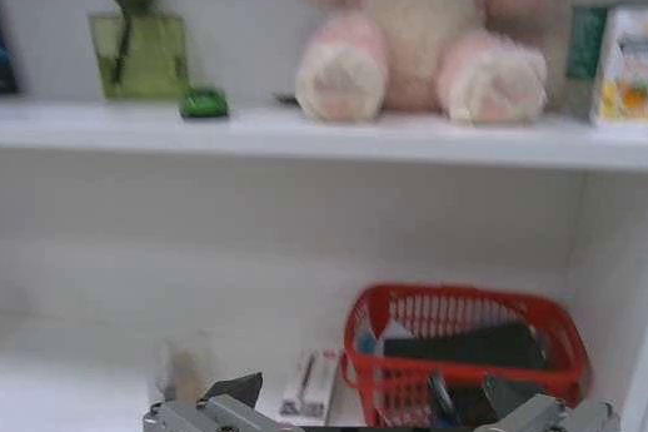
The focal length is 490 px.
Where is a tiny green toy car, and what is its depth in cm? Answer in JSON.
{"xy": [200, 102], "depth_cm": 39.1}
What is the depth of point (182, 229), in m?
0.671
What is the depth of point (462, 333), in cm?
61.4
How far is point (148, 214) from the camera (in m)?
0.671
